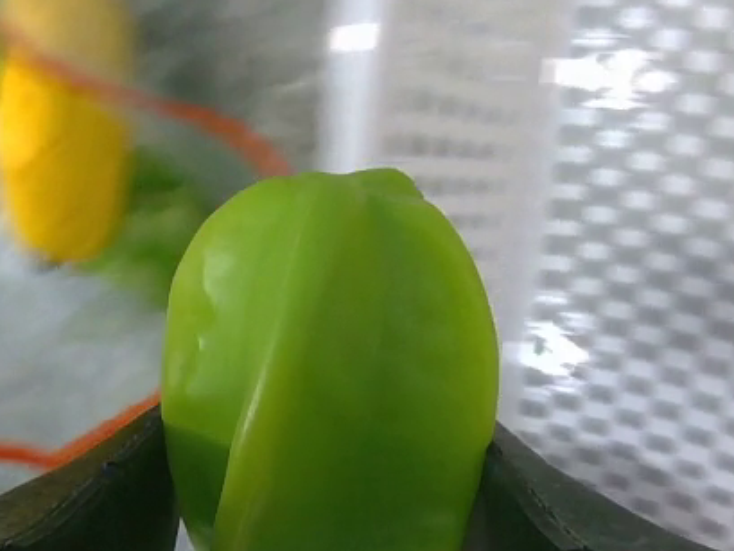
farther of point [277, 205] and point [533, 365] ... Point [533, 365].
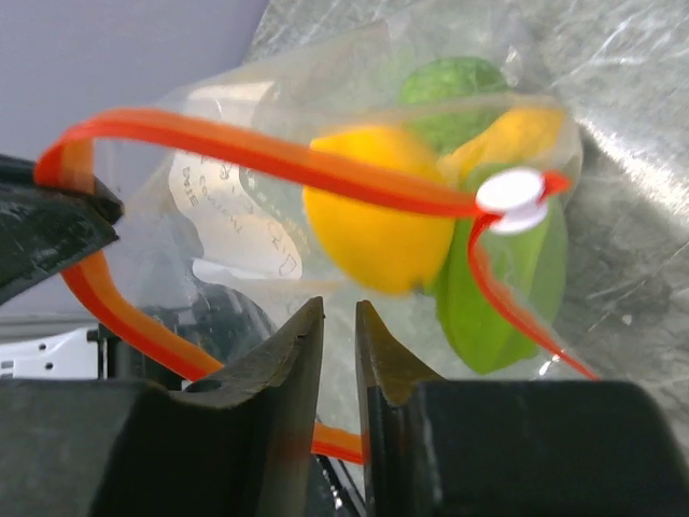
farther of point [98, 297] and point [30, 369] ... Point [30, 369].
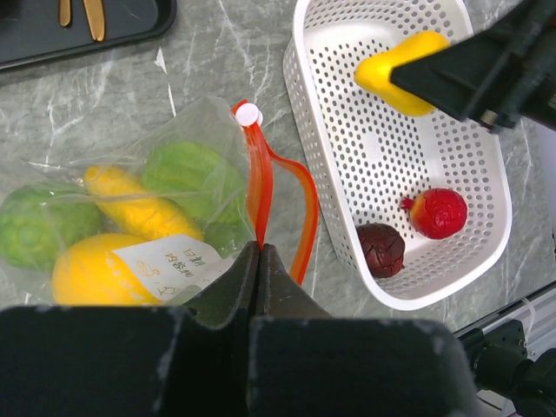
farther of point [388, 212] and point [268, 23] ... Point [388, 212].
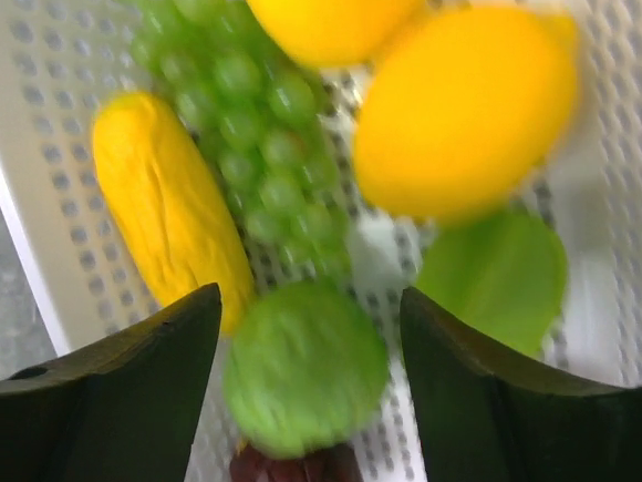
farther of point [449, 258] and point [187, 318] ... Point [449, 258].
